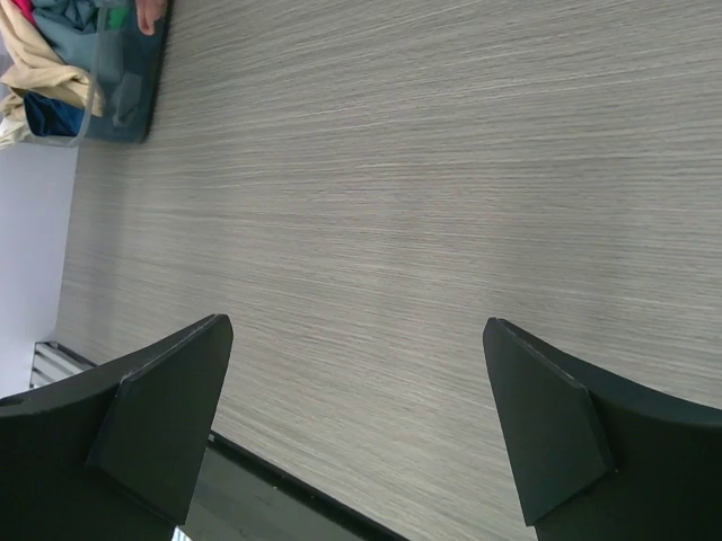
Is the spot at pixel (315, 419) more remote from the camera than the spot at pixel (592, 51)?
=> Yes.
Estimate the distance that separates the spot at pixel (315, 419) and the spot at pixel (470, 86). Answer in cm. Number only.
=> 30.0
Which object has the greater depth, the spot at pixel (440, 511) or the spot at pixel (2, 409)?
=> spot at pixel (440, 511)
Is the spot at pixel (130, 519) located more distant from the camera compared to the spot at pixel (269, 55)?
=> No.
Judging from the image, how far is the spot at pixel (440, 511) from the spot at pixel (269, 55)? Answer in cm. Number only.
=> 44.5
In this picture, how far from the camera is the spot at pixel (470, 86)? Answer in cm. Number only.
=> 32.1
